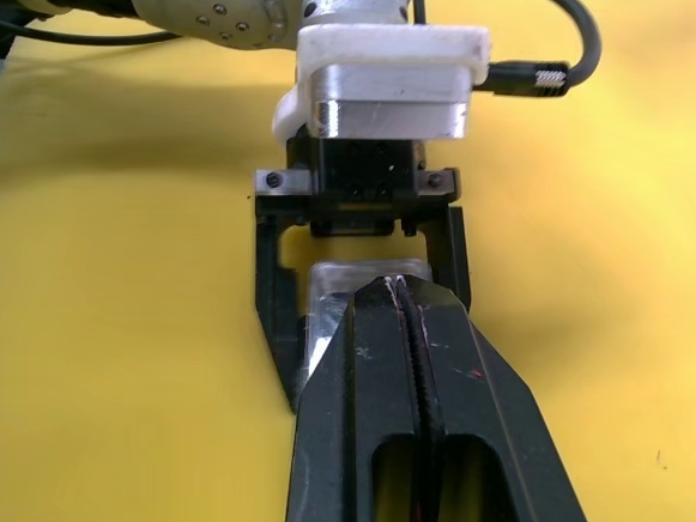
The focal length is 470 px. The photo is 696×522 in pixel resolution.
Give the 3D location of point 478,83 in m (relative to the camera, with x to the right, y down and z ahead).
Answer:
(0.035, -0.048, 0.125)

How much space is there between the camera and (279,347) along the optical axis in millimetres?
163

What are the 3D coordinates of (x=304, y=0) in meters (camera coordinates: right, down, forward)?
(-0.017, -0.103, 0.182)

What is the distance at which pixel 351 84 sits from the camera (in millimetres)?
115

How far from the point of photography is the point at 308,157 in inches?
6.97

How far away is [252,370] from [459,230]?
0.316ft

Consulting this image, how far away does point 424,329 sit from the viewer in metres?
0.072

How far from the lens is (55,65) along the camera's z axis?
0.279 metres

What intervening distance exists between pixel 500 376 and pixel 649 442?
15.6cm

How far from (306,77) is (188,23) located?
121 mm

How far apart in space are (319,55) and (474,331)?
0.076 metres

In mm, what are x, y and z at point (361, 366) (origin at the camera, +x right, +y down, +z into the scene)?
(2, 15, 65)

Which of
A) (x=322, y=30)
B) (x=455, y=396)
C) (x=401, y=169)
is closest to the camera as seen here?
(x=455, y=396)

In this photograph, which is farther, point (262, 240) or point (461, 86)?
point (262, 240)

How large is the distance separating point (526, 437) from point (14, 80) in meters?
0.327

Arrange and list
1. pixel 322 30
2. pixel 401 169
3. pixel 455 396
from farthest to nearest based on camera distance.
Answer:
pixel 401 169 > pixel 322 30 > pixel 455 396

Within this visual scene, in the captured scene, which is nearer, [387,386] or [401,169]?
[387,386]

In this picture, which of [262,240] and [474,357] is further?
[262,240]

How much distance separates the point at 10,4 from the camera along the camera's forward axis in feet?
0.689

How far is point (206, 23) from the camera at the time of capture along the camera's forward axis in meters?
0.203

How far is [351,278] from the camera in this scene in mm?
170

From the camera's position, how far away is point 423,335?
0.232 ft

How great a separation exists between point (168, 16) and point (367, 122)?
0.449ft
